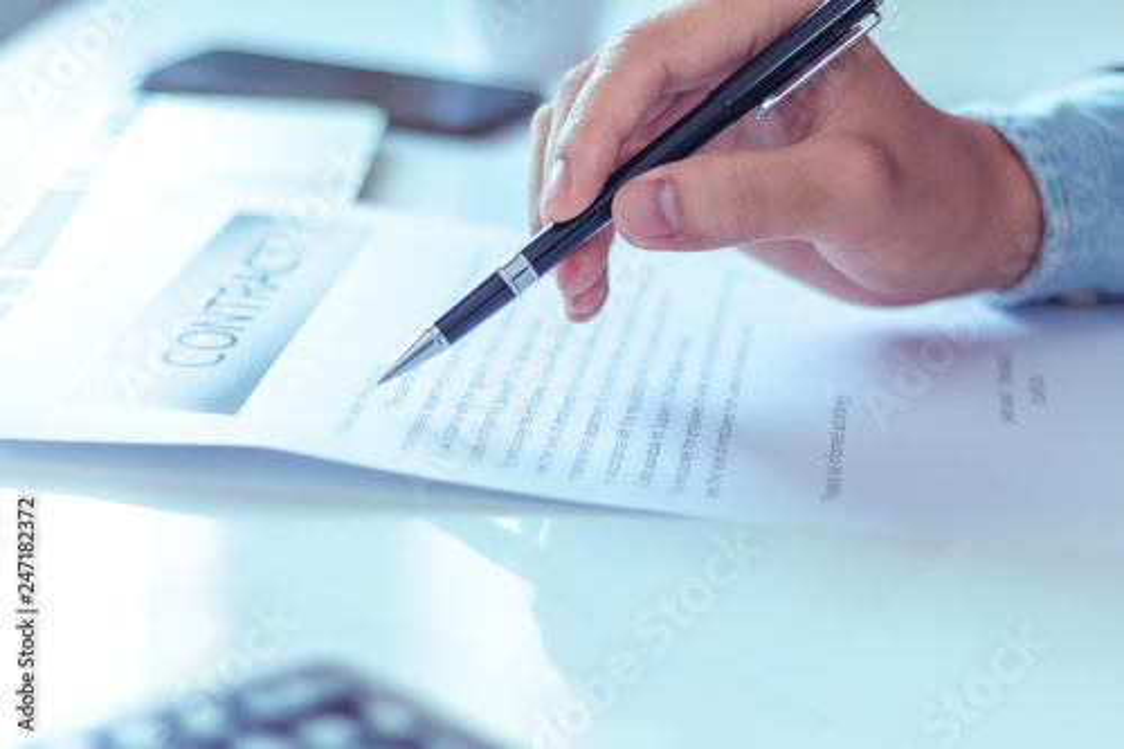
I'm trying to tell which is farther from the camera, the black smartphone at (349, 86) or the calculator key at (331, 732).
the black smartphone

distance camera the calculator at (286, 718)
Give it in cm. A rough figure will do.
roughly 41 centimetres

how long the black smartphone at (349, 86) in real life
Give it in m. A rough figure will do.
roughly 0.15 metres

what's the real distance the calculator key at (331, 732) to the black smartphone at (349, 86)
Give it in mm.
roughly 380 millimetres

